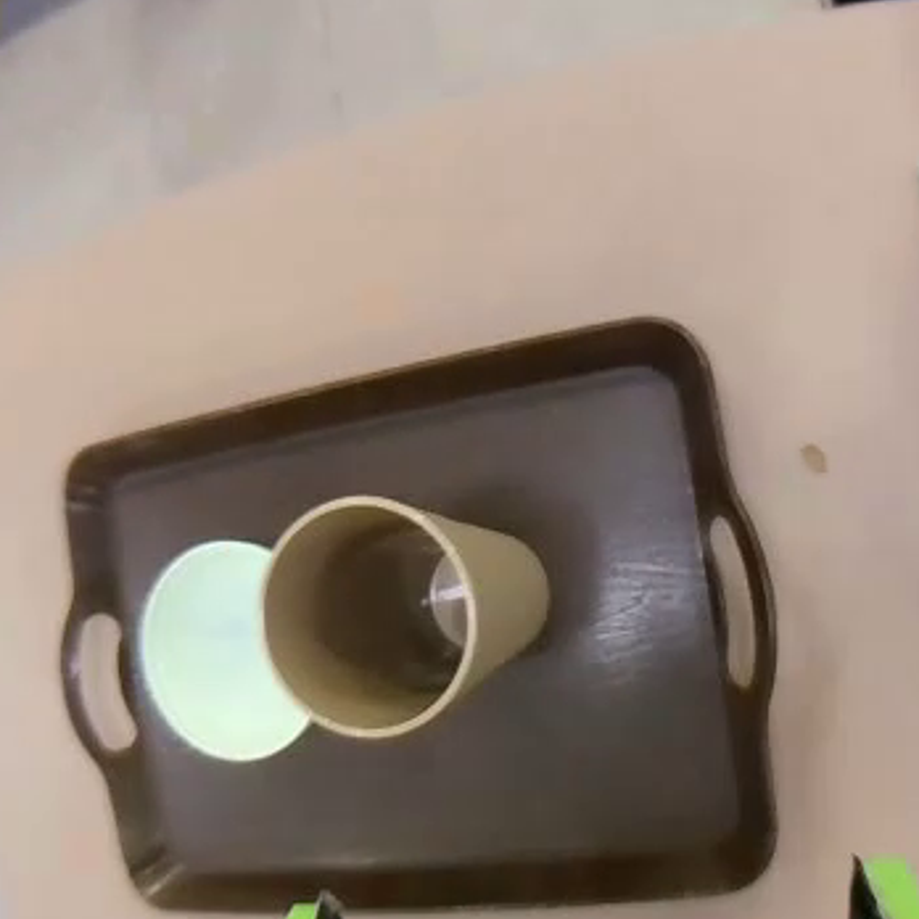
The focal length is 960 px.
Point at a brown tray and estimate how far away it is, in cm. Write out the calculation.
Location: (600, 775)
Endpoints: (384, 373), (450, 905)
Span in pixels = √((450 - 384)² + (905 - 373)²) = 536 px
Real span ≈ 28.4 cm
Distance = focal length · real span / span in pixels = 960 · 28.4 / 536 = 50.9 cm
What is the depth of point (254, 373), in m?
0.531
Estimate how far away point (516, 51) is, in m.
1.411
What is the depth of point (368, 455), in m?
0.510
